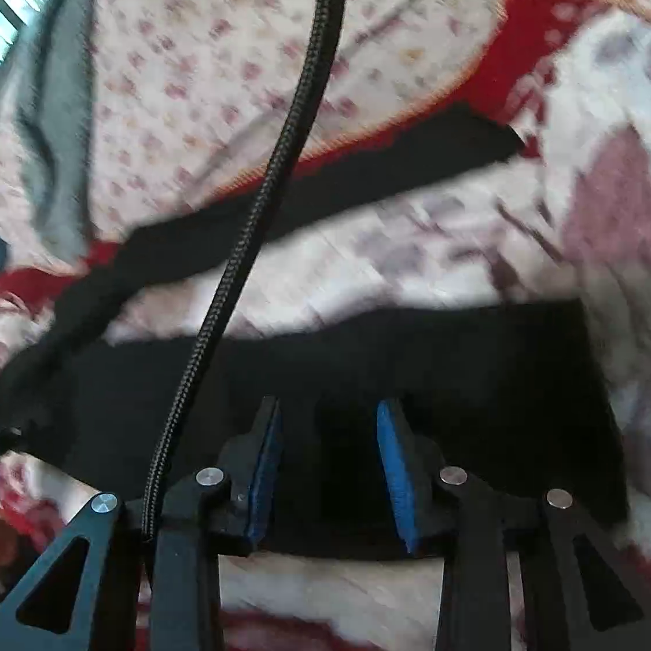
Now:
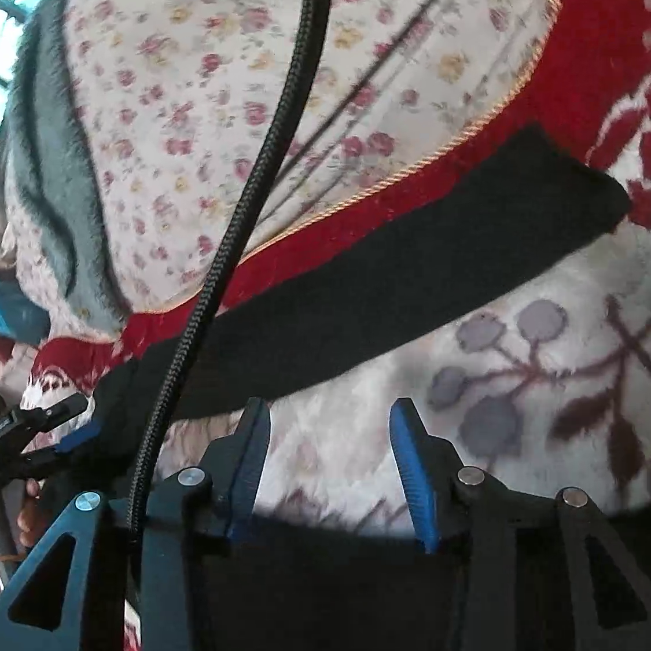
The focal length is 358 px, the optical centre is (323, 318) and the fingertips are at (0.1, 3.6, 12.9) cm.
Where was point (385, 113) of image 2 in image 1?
[354, 85]
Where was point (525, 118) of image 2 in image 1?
[460, 97]
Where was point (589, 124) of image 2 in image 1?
[501, 95]
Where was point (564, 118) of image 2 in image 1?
[484, 93]
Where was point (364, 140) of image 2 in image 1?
[333, 104]
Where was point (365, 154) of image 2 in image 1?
[332, 114]
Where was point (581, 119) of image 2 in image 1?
[496, 92]
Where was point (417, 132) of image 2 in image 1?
[376, 103]
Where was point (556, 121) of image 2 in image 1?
[479, 96]
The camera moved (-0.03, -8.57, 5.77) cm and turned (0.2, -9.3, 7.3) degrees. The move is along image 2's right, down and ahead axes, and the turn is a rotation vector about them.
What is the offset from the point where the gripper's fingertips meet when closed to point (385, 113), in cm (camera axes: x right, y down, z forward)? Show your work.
In image 1: (354, 85)
Lens distortion: too large to triangulate
Depth ≈ 27.2 cm
Right of the camera ≈ 5.4 cm
Down from the camera ≈ -17.9 cm
From the fingertips = (right, down, depth) - fingertips = (5.4, -17.9, 27.2) - (0.1, 3.6, 12.9) = (5.3, -21.5, 14.3) cm
If I closed now, would that point be between the fingertips? no
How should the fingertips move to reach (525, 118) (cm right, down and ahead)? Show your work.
In image 1: (460, 97)
Lens distortion: too large to triangulate
Depth ≈ 21.0 cm
Right of the camera ≈ 15.4 cm
Down from the camera ≈ -15.2 cm
From the fingertips = (right, down, depth) - fingertips = (15.4, -15.2, 21.0) - (0.1, 3.6, 12.9) = (15.3, -18.8, 8.1) cm
If I closed now, would that point be between the fingertips? no
